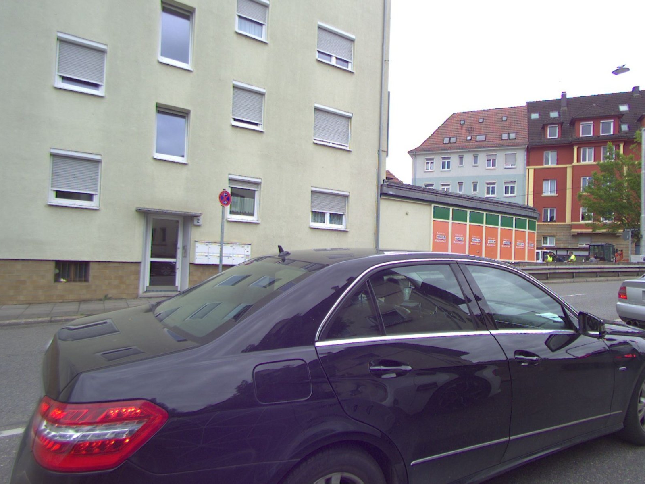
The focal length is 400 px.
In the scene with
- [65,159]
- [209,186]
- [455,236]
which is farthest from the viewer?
[455,236]

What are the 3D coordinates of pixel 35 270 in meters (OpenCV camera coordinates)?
(-7.16, 0.70, 10.31)

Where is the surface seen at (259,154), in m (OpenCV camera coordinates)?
(-2.04, -2.78, 13.22)

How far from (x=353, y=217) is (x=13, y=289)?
33.6ft

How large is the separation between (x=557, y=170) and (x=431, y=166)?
583 inches

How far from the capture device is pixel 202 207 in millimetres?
12318

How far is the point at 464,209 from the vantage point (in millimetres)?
18150

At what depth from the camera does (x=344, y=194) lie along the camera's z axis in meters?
15.1

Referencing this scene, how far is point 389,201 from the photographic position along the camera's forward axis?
16.1m

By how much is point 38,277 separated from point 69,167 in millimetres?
2784

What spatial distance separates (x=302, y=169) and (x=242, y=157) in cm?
217

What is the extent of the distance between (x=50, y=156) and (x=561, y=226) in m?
49.5

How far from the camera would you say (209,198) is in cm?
1241

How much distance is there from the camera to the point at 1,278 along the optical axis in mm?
9989

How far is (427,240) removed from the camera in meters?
17.1

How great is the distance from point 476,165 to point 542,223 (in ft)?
34.3

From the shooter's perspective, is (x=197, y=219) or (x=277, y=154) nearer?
(x=197, y=219)

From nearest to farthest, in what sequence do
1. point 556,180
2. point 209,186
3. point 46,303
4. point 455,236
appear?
point 46,303 < point 209,186 < point 455,236 < point 556,180

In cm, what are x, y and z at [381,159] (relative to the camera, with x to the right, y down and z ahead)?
(236, -317, 1578)

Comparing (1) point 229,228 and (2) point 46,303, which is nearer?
(2) point 46,303

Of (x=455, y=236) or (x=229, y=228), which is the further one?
(x=455, y=236)

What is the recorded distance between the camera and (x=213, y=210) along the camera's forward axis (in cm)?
1247

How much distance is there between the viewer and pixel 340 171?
48.6 feet
